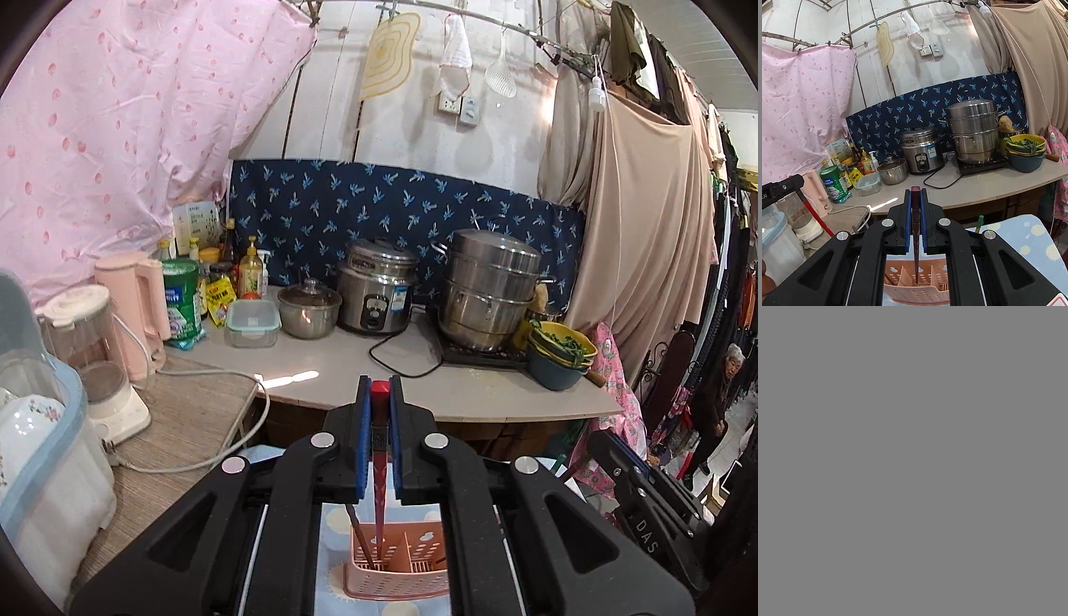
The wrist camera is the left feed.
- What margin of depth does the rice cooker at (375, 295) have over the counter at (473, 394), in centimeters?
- 13.6 centimetres more distance.
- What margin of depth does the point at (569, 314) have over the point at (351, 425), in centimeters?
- 93.7 centimetres more distance.
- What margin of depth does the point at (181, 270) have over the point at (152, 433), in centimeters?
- 23.9 centimetres more distance.
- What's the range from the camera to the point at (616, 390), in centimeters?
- Maybe 77.5 centimetres.
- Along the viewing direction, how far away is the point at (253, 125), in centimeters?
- About 88.8 centimetres.
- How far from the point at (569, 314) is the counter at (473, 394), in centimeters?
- About 66.4 centimetres apart.
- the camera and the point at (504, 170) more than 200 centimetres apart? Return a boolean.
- false
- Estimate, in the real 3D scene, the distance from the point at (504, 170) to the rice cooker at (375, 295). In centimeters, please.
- The distance is about 81.6 centimetres.
